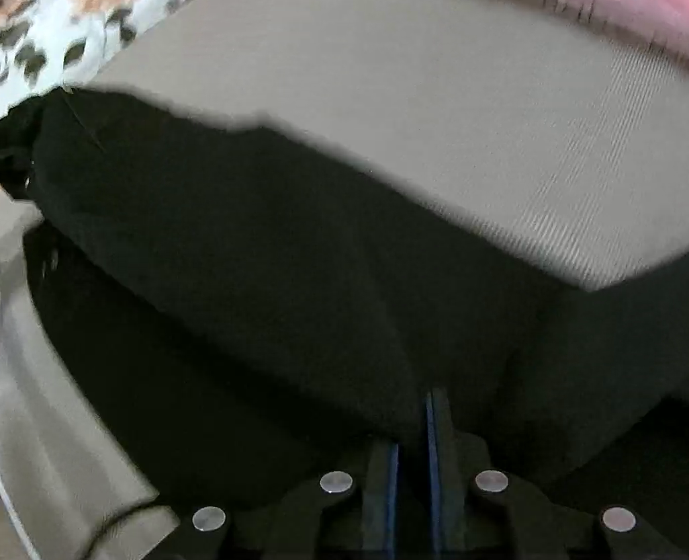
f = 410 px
Along the camera's viewing axis, the spot at pixel <636, 178> is 0.229 m out.
Of the two, the spot at pixel <354, 111> and the spot at pixel <76, 351>, the one nearest the camera is the spot at pixel <76, 351>.
The depth of the spot at pixel <180, 55> is 0.451 m.
In this image, the depth of the spot at pixel <162, 19> is roughly 0.560 m.
The spot at pixel <454, 20> has a depth from the camera of 0.349 m.
By my estimate, the spot at pixel <673, 1> is 0.215 m from the camera.
The distance from the spot at pixel <454, 20> to the spot at pixel <180, 55> is 0.341 m.
distance from the spot at pixel <354, 111> to the spot at pixel <76, 351> is roughly 0.268 m
